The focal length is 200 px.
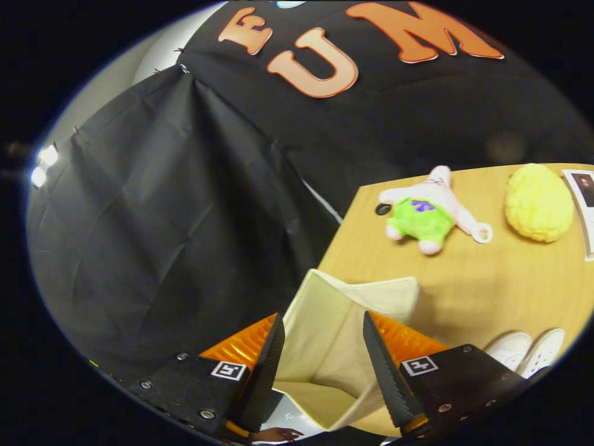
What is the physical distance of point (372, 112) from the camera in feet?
1.935

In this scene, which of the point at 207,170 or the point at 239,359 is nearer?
the point at 239,359

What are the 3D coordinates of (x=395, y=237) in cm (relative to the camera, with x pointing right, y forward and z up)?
(21.4, 40.8, -3.6)

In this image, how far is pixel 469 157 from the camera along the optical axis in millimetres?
465

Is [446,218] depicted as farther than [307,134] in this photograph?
No

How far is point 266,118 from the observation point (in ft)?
2.975

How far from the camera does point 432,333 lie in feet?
0.875

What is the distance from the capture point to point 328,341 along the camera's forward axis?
36.6cm

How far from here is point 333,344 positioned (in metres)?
0.375

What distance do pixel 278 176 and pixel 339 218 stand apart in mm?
470

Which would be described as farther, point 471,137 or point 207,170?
point 207,170

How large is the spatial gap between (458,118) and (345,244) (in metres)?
0.608

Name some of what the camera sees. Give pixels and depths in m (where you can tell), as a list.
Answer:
- wooden table (476, 291): 0.246 m
- cream fabric storage box (346, 297)
- yellow fuzzy ball (538, 201)
- printed card (593, 214)

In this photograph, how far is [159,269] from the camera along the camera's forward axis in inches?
27.02

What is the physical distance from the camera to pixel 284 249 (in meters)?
1.024

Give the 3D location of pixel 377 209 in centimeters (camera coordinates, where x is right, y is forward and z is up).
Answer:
(25.3, 60.2, 5.0)

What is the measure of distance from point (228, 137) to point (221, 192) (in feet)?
1.134

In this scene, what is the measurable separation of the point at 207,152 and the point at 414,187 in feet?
2.916
